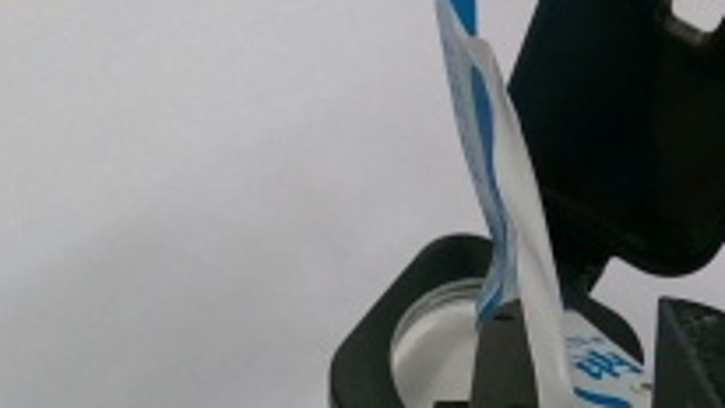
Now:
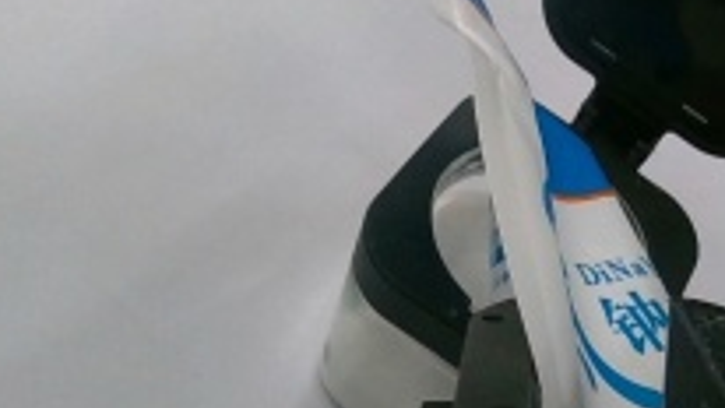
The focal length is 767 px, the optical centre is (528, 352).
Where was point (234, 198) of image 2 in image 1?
[256, 329]
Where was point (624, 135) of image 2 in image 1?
[576, 260]
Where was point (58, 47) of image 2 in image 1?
[111, 211]
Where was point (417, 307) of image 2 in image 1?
out of view
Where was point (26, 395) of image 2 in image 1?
out of view
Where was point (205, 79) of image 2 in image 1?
[234, 224]
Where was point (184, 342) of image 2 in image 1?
out of view
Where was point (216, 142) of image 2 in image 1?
[242, 280]
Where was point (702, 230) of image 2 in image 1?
hidden
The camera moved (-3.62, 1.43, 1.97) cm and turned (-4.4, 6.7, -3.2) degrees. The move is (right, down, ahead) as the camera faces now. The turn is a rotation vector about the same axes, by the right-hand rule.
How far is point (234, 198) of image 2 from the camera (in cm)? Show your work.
Same point in image 1: (256, 329)
Lens distortion: small
Without the rotation = (256, 329) rotated by (4.4, -6.7, 3.2) degrees = (152, 248)
Shift in x = 152 - 234 = -82 px
Pixels from centre = 152 - 528 = -376 px
Depth = (focal length * move right - pixels from centre * move ahead) / shift = (767 * (-3.62) - (-376) * 1.97) / (-82) = (-2776.54 - (-740.72)) / (-82) = -2035.82 / (-82) = 24.8 cm
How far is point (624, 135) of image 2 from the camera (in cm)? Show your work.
Same point in image 1: (576, 260)
Lens distortion: small
Without the rotation = (576, 260) rotated by (4.4, -6.7, 3.2) degrees = (493, 200)
Shift in x = 493 - 624 = -131 px
Pixels from centre = 493 - 528 = -35 px
Depth = (focal length * move right - pixels from centre * move ahead) / shift = (767 * (-3.62) - (-35) * 1.97) / (-131) = (-2776.54 - (-68.95)) / (-131) = -2707.59 / (-131) = 20.7 cm
